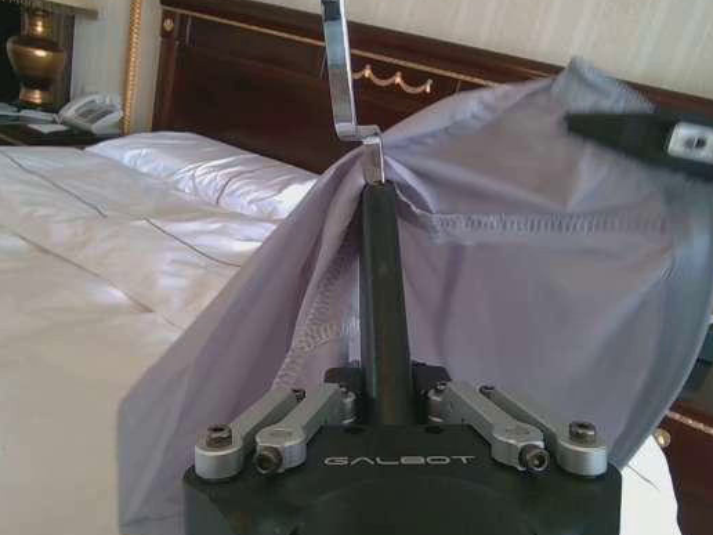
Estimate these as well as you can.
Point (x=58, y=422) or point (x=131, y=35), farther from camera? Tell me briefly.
Comparing point (x=131, y=35) and point (x=58, y=422), the more distant object is point (x=131, y=35).
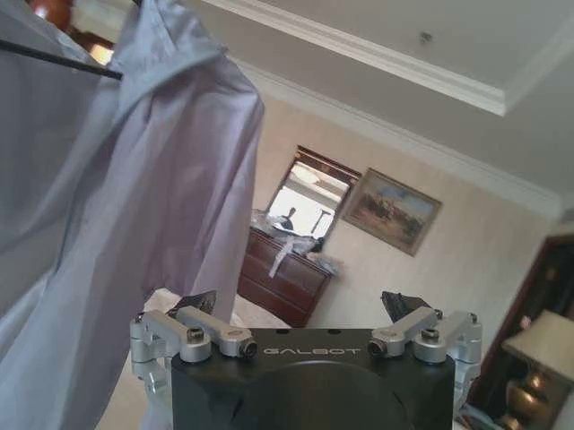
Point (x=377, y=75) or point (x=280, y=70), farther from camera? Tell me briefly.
Comparing point (x=280, y=70) and point (x=377, y=75), the more distant object is point (x=280, y=70).
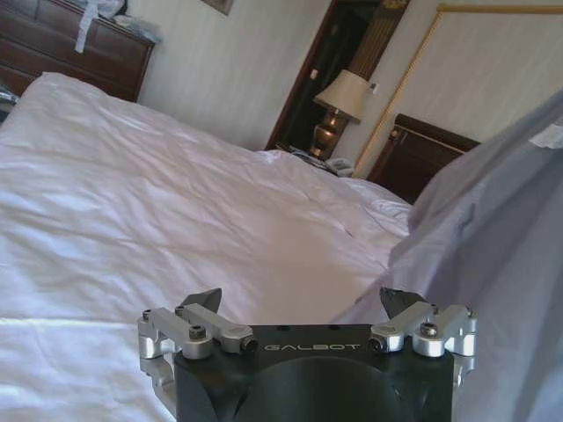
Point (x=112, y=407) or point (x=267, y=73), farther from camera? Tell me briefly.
Comparing point (x=267, y=73) and point (x=112, y=407), the more distant object is point (x=267, y=73).
